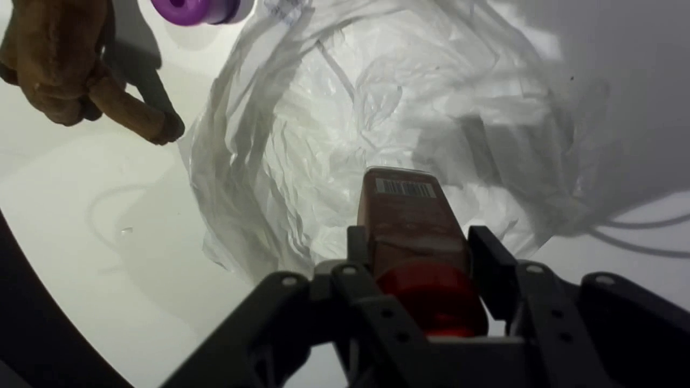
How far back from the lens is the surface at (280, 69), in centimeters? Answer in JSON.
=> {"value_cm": 32.2}
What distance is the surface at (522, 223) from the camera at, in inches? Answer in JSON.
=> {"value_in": 13.4}
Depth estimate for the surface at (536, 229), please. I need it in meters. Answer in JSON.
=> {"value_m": 0.344}
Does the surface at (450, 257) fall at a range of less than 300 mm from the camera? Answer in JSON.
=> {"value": true}
